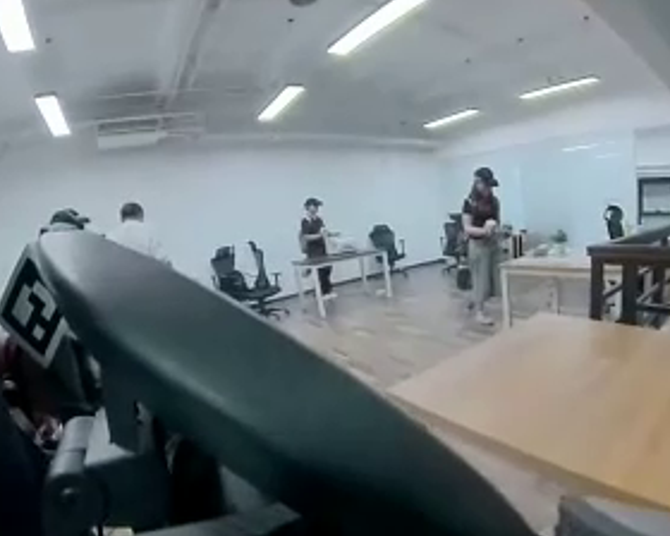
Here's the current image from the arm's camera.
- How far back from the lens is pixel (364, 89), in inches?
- That's 222.3 in.
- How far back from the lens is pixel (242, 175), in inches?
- That's 228.2 in.
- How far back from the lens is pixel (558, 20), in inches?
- That's 128.3 in.
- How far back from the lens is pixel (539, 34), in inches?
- That's 142.6 in.
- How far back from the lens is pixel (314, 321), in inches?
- That's 181.4 in.
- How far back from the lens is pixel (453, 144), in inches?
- That's 230.5 in.
